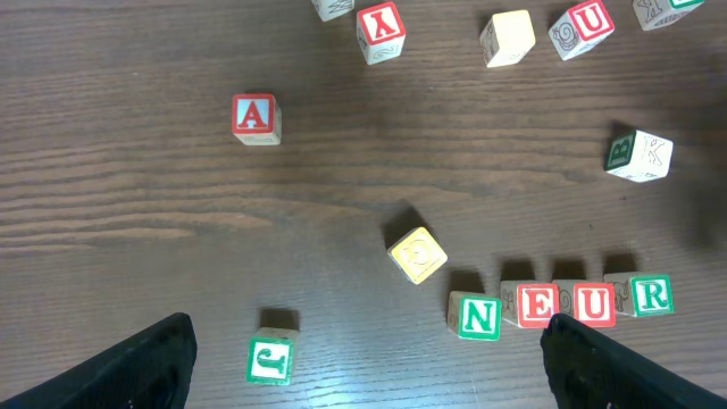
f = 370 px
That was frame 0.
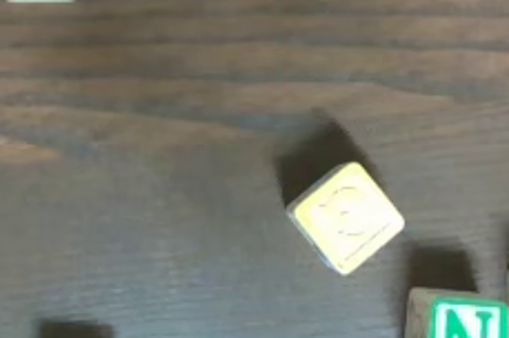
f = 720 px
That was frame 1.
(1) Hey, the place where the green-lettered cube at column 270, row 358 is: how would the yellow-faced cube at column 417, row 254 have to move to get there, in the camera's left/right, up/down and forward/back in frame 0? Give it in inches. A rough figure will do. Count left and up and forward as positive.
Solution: [+4, -3, -1]
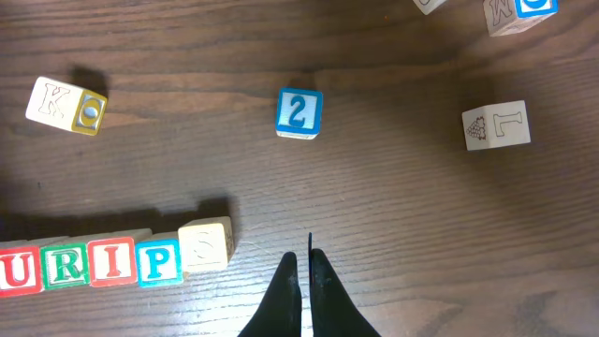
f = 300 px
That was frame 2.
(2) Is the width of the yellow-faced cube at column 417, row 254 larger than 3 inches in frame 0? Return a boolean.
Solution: false
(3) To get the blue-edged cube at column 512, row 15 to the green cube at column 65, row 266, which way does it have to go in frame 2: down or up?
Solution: down
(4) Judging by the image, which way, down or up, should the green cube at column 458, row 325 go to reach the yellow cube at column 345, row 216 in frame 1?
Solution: up
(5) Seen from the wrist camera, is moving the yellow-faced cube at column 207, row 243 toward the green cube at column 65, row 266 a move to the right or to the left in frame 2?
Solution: left
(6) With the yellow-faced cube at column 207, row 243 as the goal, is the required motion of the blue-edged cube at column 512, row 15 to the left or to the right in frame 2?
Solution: left
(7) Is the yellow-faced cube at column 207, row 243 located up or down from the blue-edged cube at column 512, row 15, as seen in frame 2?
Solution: down
